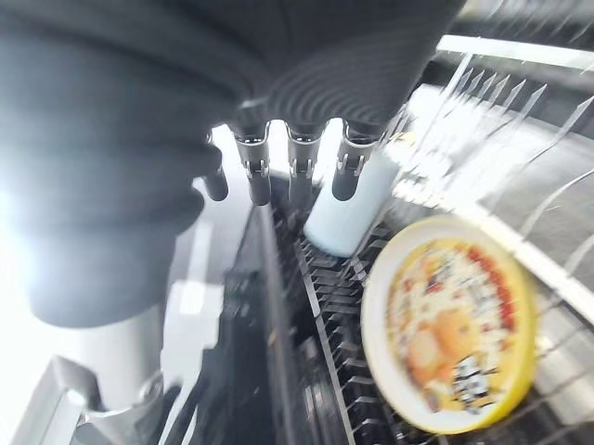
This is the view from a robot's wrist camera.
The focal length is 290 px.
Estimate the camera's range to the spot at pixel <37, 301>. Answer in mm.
The depth is 61 mm.
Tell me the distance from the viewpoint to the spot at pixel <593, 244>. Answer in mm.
Somewhere near 289 mm.
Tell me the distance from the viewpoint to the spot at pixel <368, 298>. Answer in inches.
That's 14 in.
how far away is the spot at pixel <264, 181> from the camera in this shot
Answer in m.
Maybe 0.16 m.
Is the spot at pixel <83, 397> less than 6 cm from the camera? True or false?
false
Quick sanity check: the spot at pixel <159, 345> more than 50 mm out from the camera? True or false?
true
